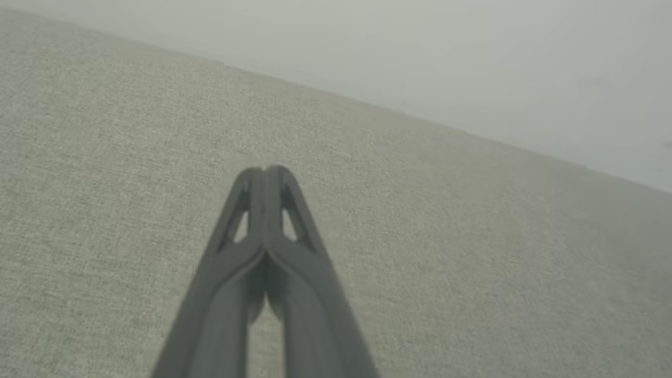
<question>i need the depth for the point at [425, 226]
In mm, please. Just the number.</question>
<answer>343</answer>
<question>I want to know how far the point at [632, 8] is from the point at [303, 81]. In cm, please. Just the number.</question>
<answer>47.2</answer>
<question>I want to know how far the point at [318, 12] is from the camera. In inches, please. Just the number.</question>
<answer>24.0</answer>
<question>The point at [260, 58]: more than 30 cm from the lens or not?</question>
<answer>Yep</answer>
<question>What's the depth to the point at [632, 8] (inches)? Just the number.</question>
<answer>26.4</answer>
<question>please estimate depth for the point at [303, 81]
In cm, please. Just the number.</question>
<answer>66.7</answer>
